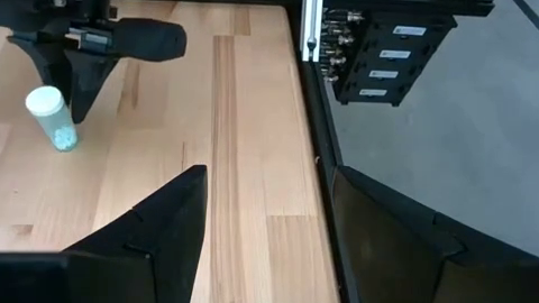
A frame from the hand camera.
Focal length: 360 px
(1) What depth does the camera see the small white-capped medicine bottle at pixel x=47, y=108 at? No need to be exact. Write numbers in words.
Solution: twenty-nine centimetres
